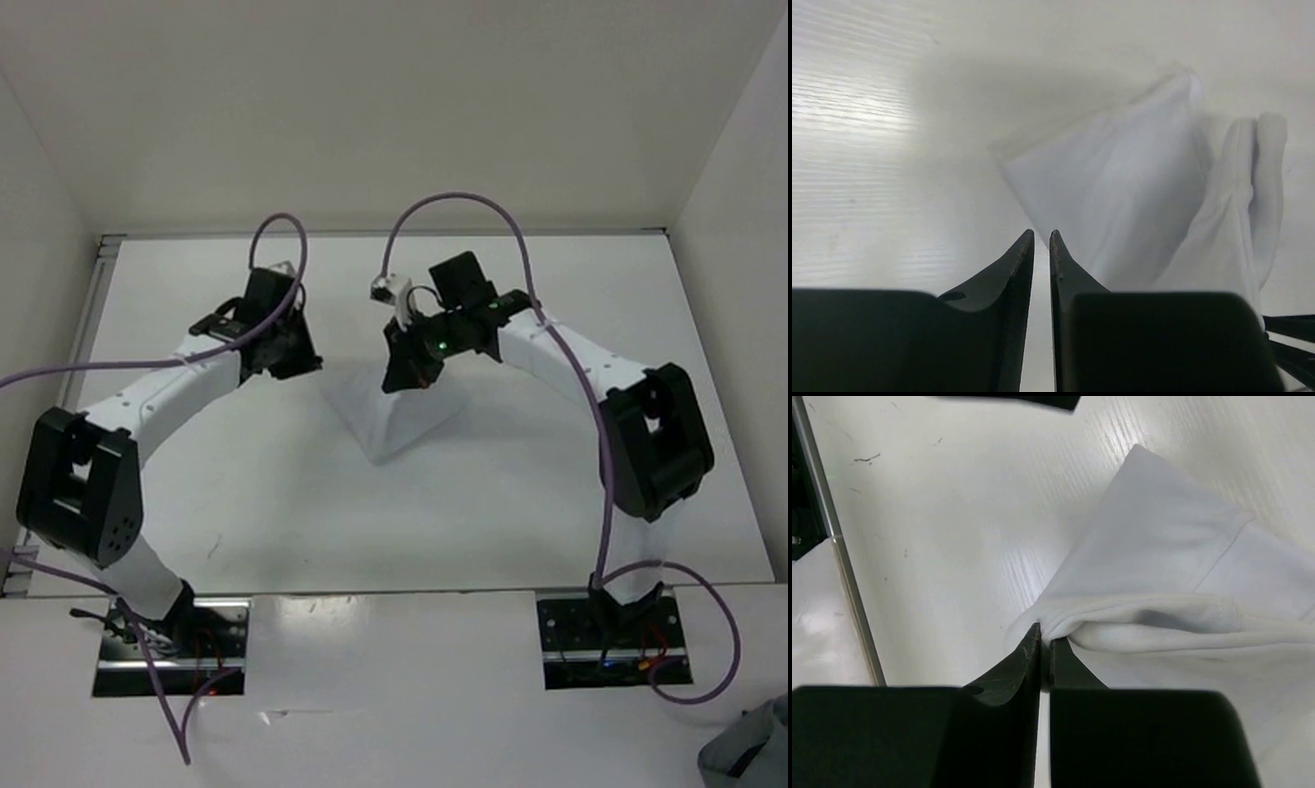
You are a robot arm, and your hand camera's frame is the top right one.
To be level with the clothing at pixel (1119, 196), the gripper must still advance 0.100 metres.
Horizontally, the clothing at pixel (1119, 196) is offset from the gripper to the right.
